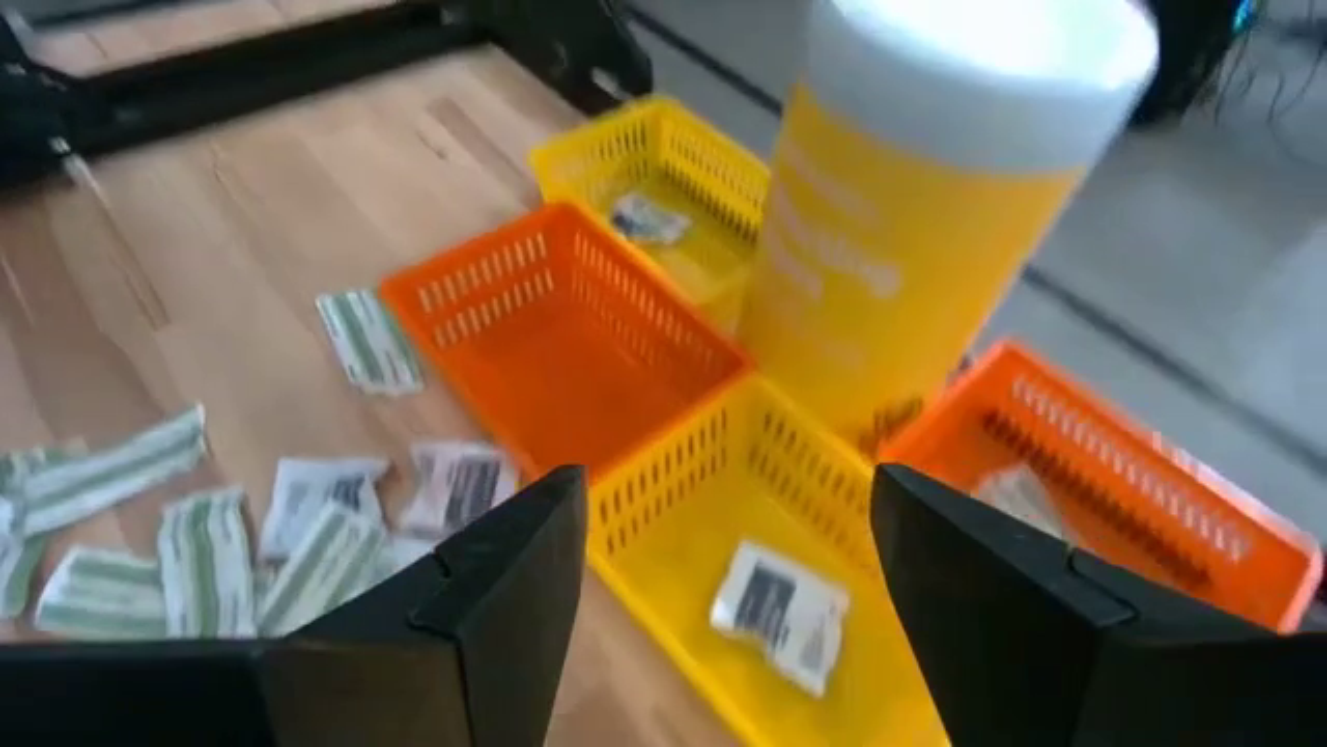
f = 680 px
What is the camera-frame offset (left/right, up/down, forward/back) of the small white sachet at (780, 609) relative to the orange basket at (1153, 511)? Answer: left 178 millimetres, then down 37 millimetres, then back 21 millimetres
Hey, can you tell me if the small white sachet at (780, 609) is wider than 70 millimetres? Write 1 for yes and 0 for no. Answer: 0
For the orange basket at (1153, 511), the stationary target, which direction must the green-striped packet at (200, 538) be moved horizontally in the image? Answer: right
